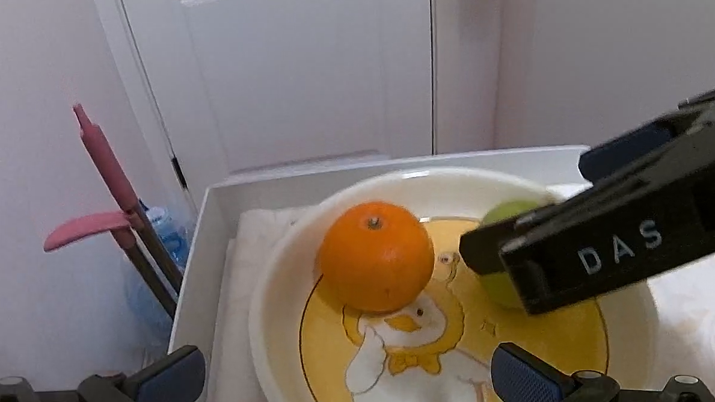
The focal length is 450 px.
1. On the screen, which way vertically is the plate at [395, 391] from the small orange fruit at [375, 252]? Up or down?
down
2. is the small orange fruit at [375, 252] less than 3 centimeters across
no
